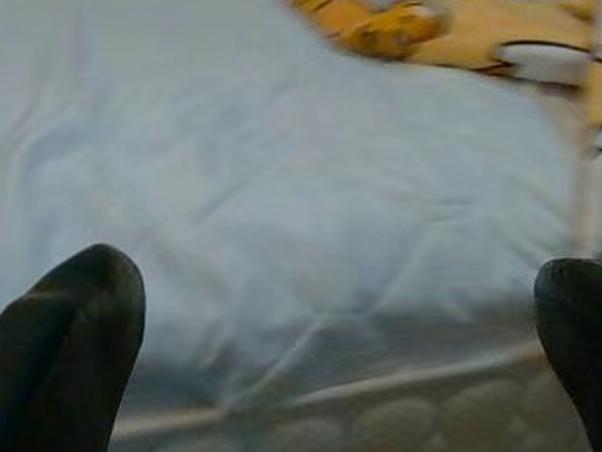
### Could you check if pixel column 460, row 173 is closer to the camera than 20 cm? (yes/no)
No.

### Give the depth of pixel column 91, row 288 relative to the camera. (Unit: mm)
83

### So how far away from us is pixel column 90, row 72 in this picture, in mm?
569

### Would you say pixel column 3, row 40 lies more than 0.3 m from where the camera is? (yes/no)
Yes.

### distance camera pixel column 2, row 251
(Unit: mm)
354

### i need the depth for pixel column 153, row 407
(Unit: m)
0.347

